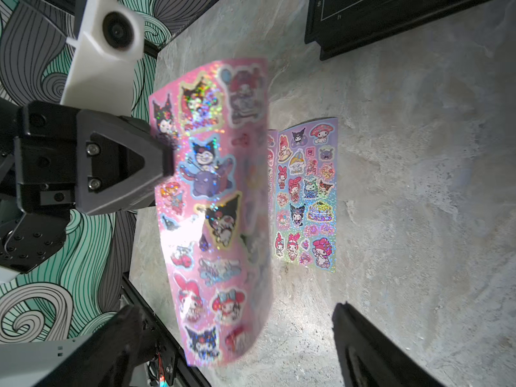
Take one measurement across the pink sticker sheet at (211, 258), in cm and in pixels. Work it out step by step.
True size ≈ 14.3 cm
Endpoints: (207, 64), (214, 364)
Size in the image = √((214 - 207)² + (364 - 64)²) = 300 px
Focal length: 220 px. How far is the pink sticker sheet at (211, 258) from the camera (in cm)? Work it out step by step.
Distance = focal length · true size / size in the image = 220 · 14.3 / 300 = 10.5 cm
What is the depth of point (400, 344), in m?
0.198
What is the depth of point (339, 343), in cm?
9.2
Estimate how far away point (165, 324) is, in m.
0.515
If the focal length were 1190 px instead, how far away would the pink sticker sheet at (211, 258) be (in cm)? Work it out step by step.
Distance = focal length · true size / size in the image = 1190 · 14.3 / 300 = 56.7 cm
